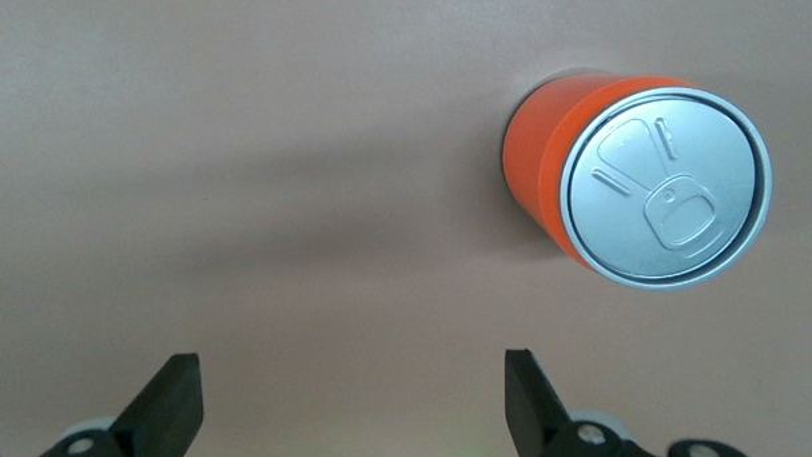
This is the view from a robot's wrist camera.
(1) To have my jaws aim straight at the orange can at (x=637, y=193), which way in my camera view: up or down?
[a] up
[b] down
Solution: [a]
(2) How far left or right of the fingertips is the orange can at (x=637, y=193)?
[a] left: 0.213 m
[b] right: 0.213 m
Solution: [b]
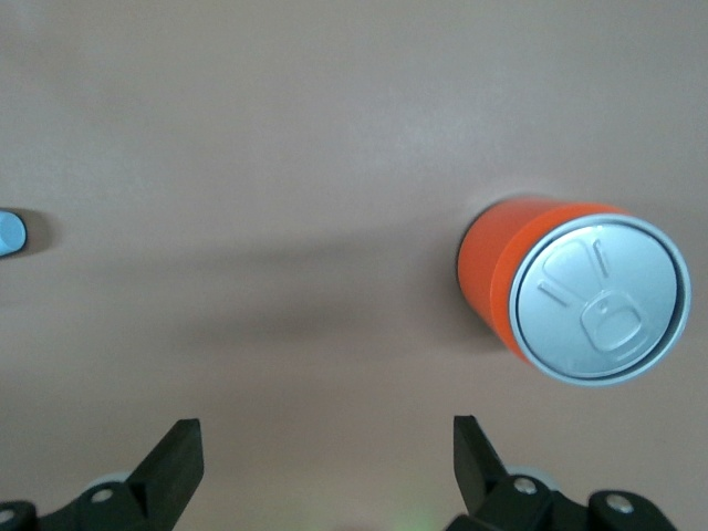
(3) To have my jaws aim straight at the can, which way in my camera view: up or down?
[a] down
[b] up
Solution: [b]
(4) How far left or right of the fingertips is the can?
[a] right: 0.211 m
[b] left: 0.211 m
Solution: [a]
